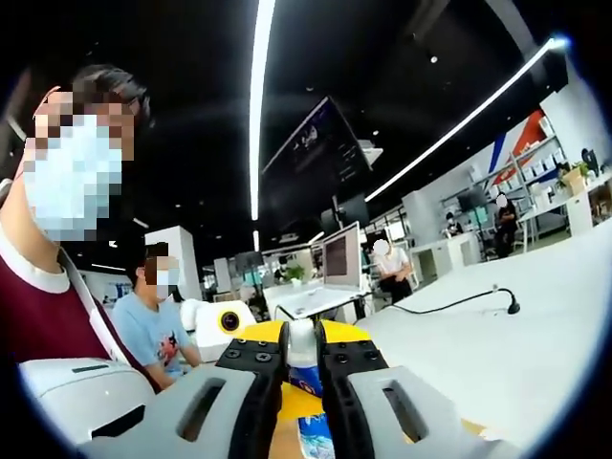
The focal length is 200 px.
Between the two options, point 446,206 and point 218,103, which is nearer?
point 218,103

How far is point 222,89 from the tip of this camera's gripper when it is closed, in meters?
2.907

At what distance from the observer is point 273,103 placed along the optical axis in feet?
8.629

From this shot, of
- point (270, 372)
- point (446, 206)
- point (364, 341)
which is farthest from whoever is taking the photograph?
point (446, 206)

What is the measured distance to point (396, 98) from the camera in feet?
9.027

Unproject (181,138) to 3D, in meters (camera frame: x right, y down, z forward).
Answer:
(-1.937, -1.490, 2.578)

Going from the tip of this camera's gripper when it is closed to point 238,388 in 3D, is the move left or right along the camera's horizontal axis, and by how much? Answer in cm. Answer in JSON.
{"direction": "left", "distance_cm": 3.1}

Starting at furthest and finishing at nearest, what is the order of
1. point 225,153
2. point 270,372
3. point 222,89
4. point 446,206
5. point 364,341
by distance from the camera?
point 446,206, point 225,153, point 222,89, point 364,341, point 270,372

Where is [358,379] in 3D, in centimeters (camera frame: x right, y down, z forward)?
(1.9, 5.1, 5.4)

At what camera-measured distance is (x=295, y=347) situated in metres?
0.103

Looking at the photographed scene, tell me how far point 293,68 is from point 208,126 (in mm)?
1508

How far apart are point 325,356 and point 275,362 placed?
0.071ft

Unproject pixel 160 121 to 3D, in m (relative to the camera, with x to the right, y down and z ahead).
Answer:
(-2.108, -1.622, 2.134)

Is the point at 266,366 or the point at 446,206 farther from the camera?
the point at 446,206

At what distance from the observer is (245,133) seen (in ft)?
9.422

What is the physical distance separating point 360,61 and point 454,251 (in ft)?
13.618

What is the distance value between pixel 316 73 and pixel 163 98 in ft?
7.116

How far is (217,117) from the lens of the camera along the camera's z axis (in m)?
2.443

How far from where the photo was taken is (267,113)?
9.097ft

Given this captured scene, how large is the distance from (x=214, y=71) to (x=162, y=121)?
1.132m

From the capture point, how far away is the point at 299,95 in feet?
8.430

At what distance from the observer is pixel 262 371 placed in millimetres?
60

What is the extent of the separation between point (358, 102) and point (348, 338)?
12.061ft

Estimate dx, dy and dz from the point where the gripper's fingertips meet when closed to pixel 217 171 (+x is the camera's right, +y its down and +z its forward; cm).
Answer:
(-165.6, -121.2, 345.1)

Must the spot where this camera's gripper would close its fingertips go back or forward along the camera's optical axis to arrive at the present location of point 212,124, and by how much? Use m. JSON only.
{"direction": "forward", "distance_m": 2.418}

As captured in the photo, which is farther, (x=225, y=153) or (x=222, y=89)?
(x=225, y=153)

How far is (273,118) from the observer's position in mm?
2891
